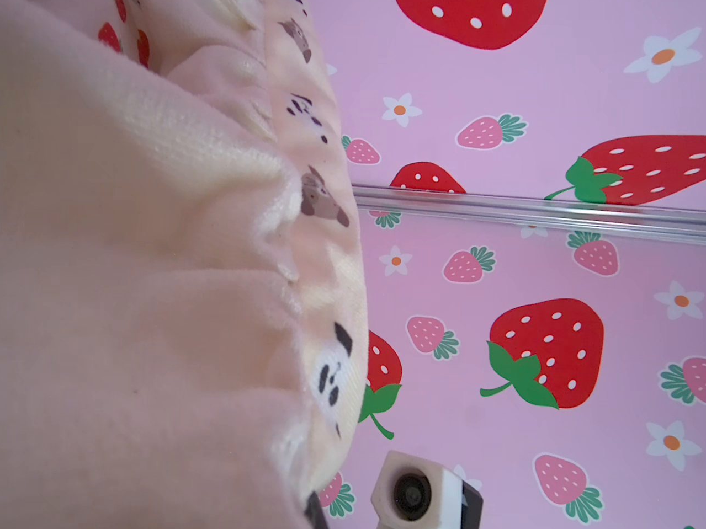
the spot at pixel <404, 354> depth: 686 mm.
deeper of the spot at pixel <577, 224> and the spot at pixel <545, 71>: The spot at pixel <577, 224>.
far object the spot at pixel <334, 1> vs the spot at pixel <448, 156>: The spot at pixel <448, 156>.
